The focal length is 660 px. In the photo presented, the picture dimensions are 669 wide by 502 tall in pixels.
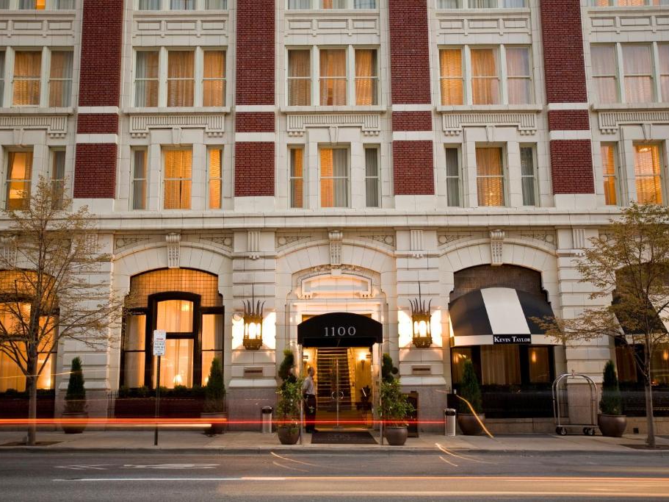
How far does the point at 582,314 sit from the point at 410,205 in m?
6.66

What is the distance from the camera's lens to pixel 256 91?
2330 centimetres

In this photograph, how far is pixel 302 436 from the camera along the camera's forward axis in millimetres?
18498

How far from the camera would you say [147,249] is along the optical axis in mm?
22685

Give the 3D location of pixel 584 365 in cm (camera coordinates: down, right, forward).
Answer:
(377, 823, 2179)

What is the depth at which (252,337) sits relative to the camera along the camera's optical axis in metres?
21.6

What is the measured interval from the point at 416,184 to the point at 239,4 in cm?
912

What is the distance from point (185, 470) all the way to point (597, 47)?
808 inches

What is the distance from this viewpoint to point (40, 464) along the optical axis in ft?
47.3

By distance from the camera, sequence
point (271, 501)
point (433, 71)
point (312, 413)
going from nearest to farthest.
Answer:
point (271, 501) < point (312, 413) < point (433, 71)

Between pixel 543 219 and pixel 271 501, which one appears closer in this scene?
pixel 271 501

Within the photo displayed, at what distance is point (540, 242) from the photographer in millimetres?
22707

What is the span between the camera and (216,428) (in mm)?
20131

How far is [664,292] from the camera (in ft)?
61.5

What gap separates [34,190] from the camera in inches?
907

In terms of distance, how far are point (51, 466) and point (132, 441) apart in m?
4.78

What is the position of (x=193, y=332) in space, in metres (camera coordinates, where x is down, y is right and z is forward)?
(2.79, -4.83, 22.63)

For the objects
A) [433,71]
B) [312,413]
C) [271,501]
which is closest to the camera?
[271,501]

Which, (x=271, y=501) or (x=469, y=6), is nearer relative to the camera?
(x=271, y=501)

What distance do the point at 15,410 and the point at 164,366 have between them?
15.9ft

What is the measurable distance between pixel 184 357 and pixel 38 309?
5.65m

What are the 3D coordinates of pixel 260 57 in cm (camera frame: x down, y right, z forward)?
(-686, -264, 2346)
